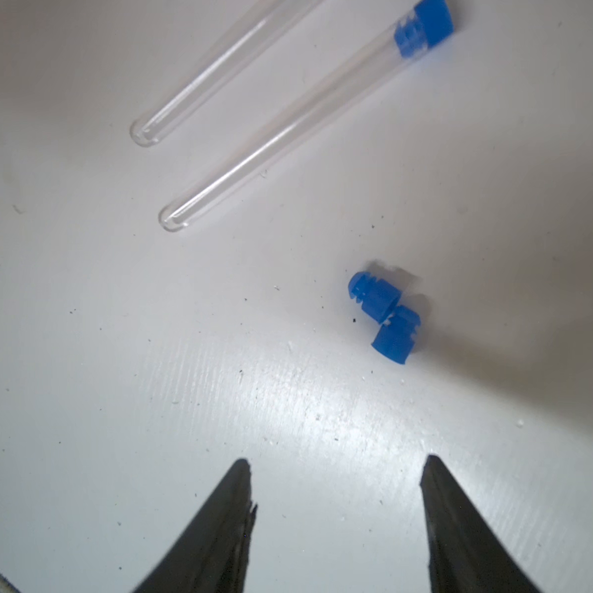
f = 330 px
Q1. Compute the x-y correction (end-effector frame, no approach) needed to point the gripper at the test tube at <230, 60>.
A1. left by 5.4 centimetres and up by 11.0 centimetres

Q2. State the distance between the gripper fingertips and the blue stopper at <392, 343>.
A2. 6.4 centimetres

